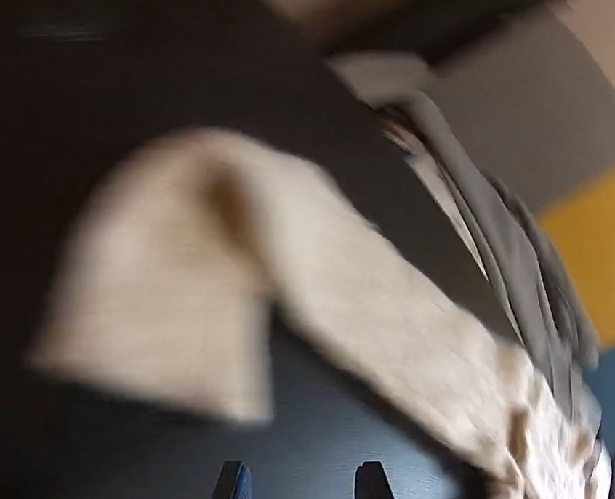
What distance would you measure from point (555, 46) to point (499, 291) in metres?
0.556

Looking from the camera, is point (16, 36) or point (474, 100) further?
point (474, 100)

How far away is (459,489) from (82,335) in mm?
225

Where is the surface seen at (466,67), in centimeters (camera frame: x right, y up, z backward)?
(31.8, 39.0, -82.3)

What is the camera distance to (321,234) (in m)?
0.243

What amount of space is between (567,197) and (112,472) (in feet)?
3.193

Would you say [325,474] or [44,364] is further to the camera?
[325,474]

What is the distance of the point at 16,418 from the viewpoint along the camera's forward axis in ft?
0.316

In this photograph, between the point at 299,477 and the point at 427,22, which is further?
the point at 427,22

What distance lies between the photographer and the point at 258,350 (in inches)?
6.88

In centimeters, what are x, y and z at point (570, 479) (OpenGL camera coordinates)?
(28.4, -22.6, -36.3)

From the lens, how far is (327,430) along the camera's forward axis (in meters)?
0.178

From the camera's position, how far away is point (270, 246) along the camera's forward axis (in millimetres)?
203

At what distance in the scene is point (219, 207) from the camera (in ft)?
0.644

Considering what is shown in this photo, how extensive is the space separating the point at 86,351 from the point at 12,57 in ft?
0.470

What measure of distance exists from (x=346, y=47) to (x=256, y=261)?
89.8 centimetres

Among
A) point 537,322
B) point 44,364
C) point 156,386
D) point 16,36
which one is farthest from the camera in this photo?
point 537,322

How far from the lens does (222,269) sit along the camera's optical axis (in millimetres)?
183

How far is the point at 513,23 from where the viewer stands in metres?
0.782

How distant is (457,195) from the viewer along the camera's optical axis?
729 millimetres

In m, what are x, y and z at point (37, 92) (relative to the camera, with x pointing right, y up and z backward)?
(-0.113, 0.074, -0.158)

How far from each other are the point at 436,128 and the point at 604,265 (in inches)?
20.06

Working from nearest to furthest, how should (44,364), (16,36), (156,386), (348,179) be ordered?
(44,364) → (156,386) → (16,36) → (348,179)
